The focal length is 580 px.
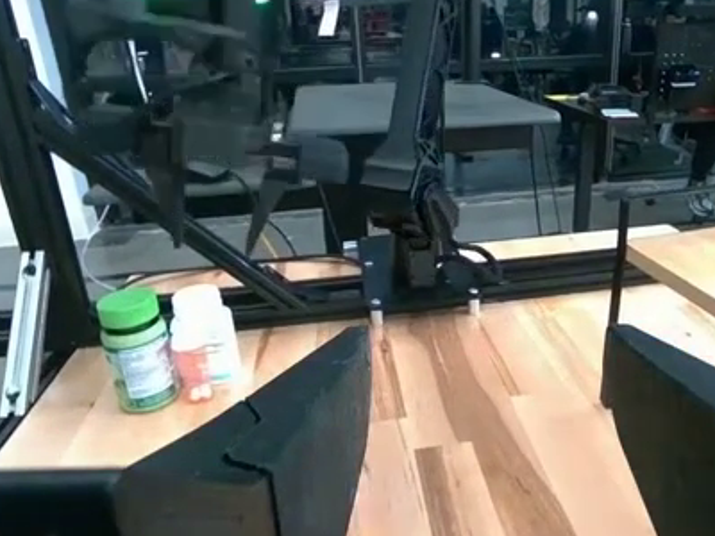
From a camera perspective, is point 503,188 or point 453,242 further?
point 503,188

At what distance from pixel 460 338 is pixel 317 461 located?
50.5 centimetres

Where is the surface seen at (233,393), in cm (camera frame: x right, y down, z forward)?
(-10.4, 10.7, 52.0)

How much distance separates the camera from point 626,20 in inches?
126.14

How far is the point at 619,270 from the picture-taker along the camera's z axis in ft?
1.290

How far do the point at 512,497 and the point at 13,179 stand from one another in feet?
1.616

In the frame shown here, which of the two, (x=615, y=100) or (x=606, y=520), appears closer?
(x=606, y=520)

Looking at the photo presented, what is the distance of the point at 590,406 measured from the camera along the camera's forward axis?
44.8 cm

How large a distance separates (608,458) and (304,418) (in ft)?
1.278

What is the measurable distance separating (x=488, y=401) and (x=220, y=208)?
611 mm

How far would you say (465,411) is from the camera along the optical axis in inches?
18.13

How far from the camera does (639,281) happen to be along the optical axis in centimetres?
63.2

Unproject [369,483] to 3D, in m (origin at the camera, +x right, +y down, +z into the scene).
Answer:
(0.009, 0.147, 0.403)

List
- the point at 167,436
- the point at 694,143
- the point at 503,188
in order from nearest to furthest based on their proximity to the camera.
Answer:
the point at 167,436 < the point at 694,143 < the point at 503,188

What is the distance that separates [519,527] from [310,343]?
28.8 cm

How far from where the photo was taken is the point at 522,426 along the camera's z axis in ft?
1.431

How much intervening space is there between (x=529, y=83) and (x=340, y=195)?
2821 millimetres

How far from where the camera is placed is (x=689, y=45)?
6.241ft

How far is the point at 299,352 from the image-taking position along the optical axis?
22.57 inches

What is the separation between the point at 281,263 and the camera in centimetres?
76.0

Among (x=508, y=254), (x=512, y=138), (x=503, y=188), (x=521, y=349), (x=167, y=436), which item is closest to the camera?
(x=167, y=436)

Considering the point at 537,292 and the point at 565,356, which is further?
the point at 537,292

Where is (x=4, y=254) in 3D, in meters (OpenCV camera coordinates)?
(-1.837, -0.076, 3.334)
